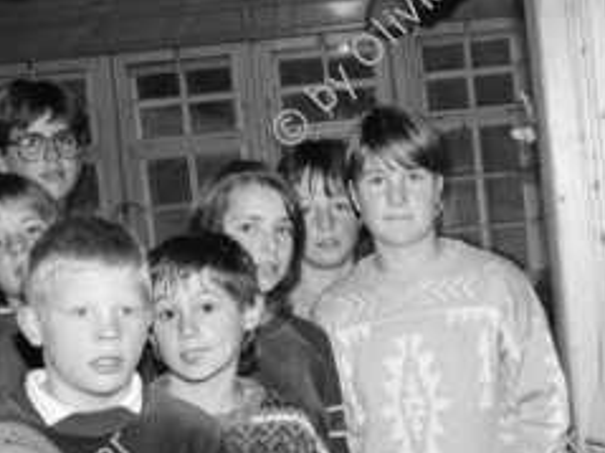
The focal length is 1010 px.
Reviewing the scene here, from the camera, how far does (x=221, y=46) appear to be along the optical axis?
33.2 ft

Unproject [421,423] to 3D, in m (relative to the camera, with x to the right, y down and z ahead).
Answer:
(0.31, 0.51, 2.57)

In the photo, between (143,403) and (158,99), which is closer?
(143,403)

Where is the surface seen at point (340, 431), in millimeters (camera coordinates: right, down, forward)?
(96, 514, 2521)

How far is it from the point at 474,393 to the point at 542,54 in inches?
34.9

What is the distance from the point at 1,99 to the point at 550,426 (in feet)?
6.41

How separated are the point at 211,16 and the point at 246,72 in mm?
604

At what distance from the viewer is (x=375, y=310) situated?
2.72 meters

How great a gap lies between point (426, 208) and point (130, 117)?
25.6 feet

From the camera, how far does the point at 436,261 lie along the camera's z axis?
275 cm

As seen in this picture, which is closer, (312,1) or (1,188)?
(1,188)

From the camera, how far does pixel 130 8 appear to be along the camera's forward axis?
10.1 m

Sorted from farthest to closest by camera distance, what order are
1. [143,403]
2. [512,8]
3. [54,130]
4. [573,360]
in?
[512,8] > [54,130] > [573,360] > [143,403]

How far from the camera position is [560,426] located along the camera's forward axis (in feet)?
8.24

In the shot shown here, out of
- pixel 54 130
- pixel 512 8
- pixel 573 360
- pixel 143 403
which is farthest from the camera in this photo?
pixel 512 8

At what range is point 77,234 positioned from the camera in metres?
2.10

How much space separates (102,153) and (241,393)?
8.18 meters

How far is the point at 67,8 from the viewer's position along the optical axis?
10111 millimetres

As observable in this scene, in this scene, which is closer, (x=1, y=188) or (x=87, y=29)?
(x=1, y=188)

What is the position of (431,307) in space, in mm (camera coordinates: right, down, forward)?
(344, 215, 2669)

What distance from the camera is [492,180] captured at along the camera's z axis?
32.7 feet

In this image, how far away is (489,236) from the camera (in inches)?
391

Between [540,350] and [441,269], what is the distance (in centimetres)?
35
